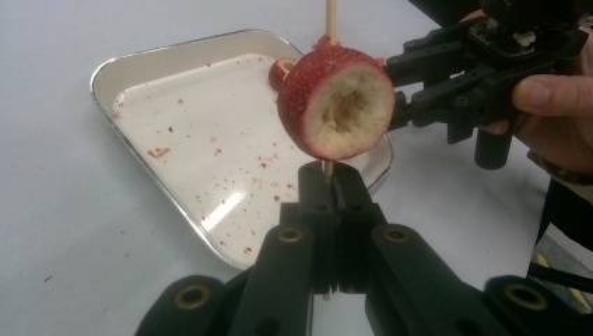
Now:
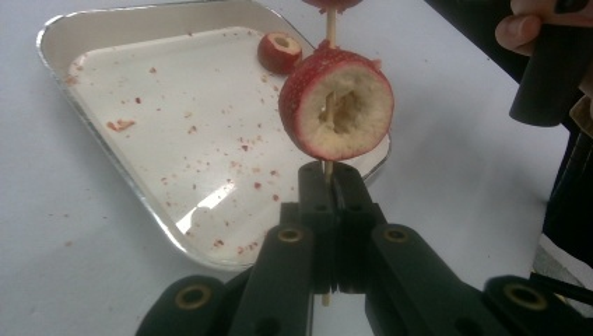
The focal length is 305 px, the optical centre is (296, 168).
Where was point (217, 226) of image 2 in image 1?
[245, 235]
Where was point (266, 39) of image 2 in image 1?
[276, 66]
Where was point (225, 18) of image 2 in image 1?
[239, 48]
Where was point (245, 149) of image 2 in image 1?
[264, 166]
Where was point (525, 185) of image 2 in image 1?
[522, 184]
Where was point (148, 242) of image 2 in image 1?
[189, 252]
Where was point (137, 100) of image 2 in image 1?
[170, 129]
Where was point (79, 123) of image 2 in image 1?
[124, 153]
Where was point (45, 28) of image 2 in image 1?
[95, 74]
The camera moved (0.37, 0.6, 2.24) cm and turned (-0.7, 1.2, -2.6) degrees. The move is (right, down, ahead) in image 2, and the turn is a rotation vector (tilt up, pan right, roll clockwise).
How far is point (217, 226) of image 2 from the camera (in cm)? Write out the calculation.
In image 1: (245, 235)
Lens distortion: small
Without the rotation = (245, 235) rotated by (0.7, -1.2, 2.6) degrees = (236, 229)
Shift in x = 236 − 217 = 19 px
Pixels from centre = 236 − 296 = -60 px
Depth = (focal length × move right − pixels from centre × move ahead) / shift = (305 × 0.37 − (-60) × 2.24) / 19 = (112.85 − (-134.4)) / 19 = 247.25 / 19 = 13.0 cm
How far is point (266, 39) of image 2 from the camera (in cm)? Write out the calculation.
In image 1: (276, 66)
Lens distortion: small
Without the rotation = (276, 66) rotated by (0.7, -1.2, 2.6) degrees = (274, 61)
Shift in y = 61 − 39 = 22 px
Pixels from centre = 61 − 168 = -107 px
Depth = (focal length × move down − pixels from centre × move ahead) / shift = (305 × 0.6 − (-107) × 2.24) / 22 = (183 − (-239.68)) / 22 = 422.68 / 22 = 19.2 cm
